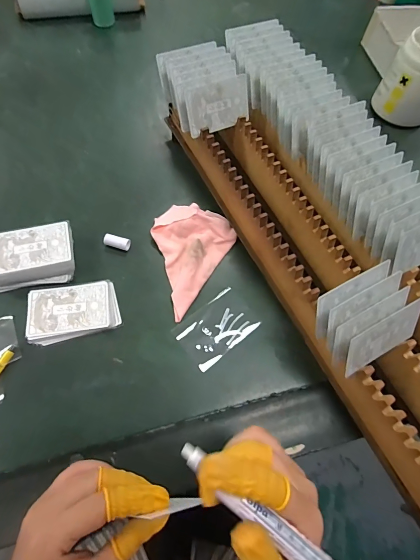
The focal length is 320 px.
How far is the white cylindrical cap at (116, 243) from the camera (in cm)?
38.9
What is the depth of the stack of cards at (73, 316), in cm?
34.9
